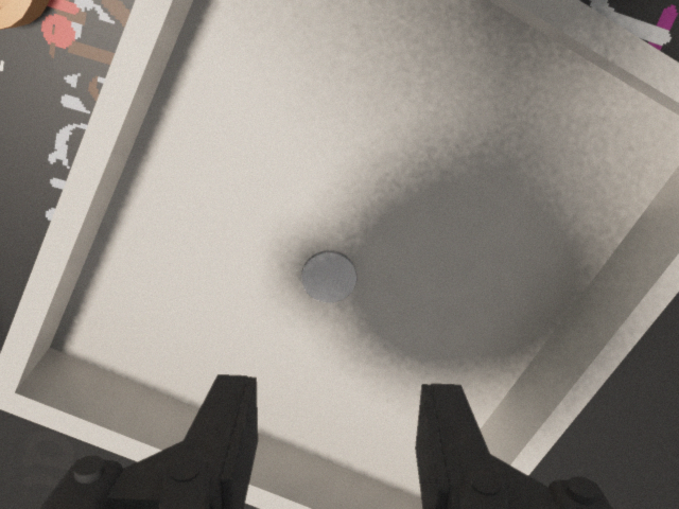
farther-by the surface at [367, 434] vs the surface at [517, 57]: 5 cm
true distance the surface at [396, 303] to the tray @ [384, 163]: 5 cm
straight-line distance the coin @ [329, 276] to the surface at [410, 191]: 4 cm
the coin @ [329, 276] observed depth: 21 cm
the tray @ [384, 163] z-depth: 19 cm
